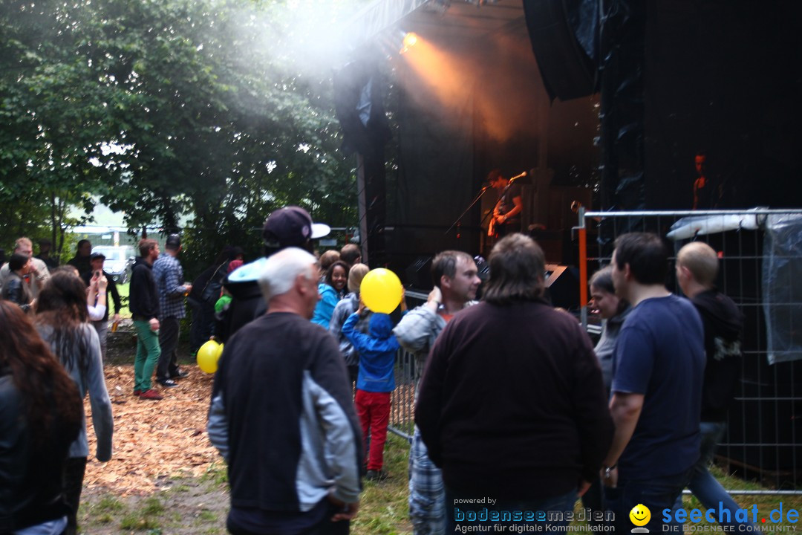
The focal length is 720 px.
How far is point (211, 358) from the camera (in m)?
5.72
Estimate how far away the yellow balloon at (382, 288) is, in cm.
485.9
